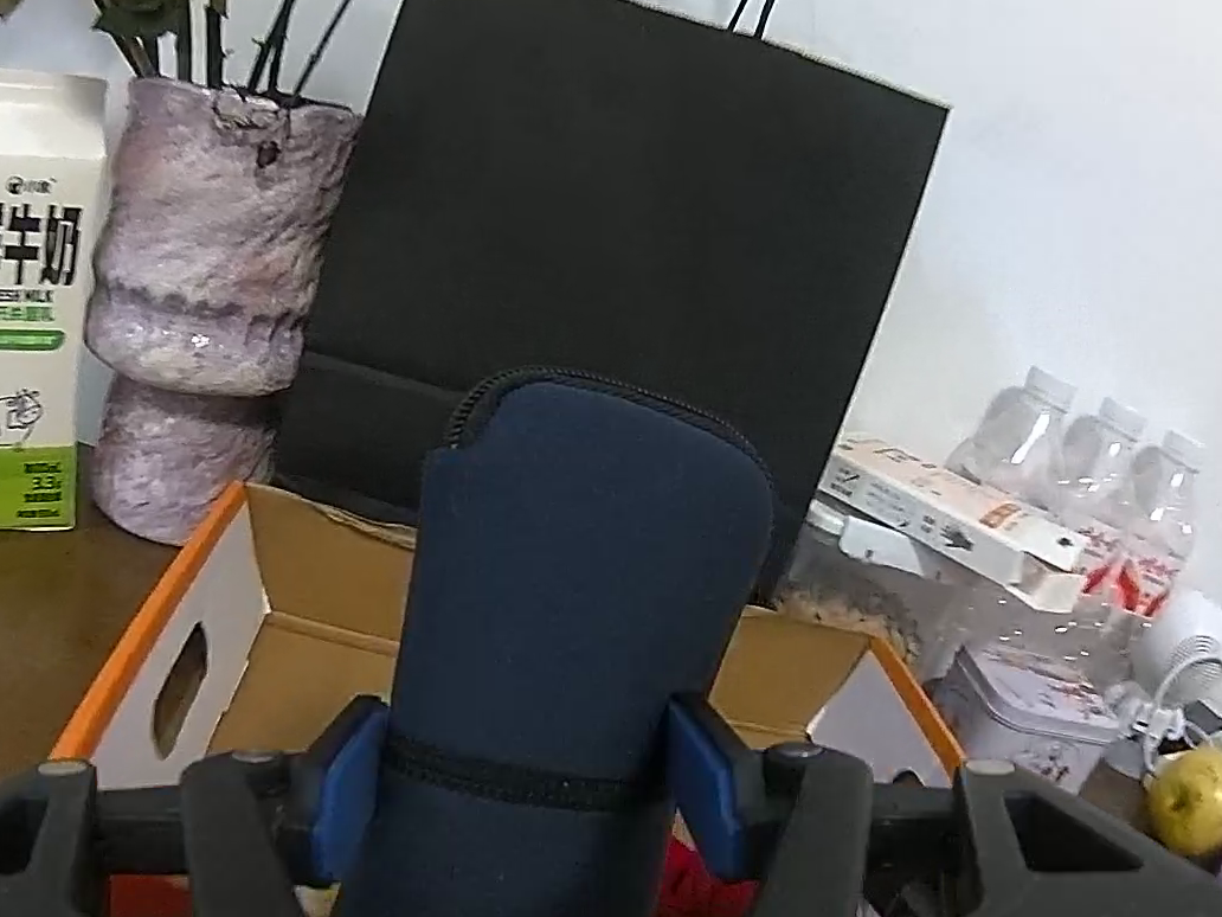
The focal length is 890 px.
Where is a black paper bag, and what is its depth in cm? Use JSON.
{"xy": [667, 205], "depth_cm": 37.8}
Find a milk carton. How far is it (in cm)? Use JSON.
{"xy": [36, 129], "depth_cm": 35.0}
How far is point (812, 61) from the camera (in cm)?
34.7
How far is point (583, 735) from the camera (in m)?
0.140
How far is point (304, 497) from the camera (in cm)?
44.0
